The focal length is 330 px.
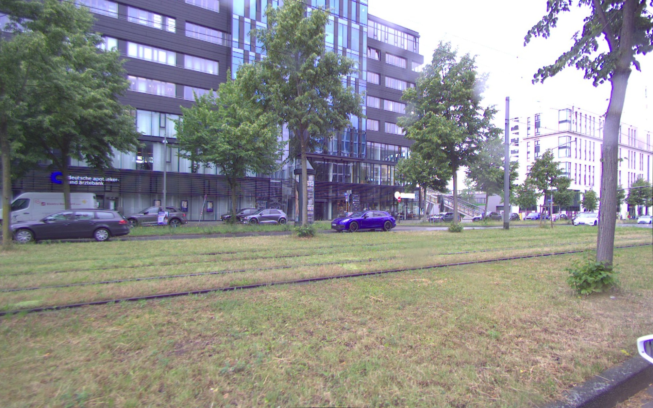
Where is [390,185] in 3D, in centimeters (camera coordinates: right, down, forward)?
(919, -294, 4986)

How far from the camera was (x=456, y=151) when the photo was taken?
66.6 feet

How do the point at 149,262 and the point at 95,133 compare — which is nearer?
the point at 149,262

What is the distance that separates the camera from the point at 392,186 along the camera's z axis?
5037cm

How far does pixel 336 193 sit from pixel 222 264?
46055 mm

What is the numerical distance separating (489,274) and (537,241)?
27.0 feet

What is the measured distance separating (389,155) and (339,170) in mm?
8399

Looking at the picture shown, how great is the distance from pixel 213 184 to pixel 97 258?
30.0 meters

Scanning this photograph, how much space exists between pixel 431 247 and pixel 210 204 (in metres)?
31.0

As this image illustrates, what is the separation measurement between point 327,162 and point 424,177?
16.1 meters

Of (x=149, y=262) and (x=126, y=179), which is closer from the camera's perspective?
(x=149, y=262)

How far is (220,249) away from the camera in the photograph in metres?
10.5

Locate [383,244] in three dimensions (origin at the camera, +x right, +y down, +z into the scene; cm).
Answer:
(195, 131, 1207)

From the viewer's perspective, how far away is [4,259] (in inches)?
322

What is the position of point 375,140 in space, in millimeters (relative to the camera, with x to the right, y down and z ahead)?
(6782, -9241, 48853)

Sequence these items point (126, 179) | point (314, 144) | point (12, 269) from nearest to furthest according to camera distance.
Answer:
1. point (12, 269)
2. point (314, 144)
3. point (126, 179)

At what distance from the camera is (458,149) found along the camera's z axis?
20.5 m

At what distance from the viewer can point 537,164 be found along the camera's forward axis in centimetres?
2431

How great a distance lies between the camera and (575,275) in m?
5.59

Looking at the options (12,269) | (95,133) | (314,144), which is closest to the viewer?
(12,269)

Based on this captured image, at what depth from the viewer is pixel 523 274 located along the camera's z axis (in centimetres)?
706

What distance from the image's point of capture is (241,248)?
10.6 meters
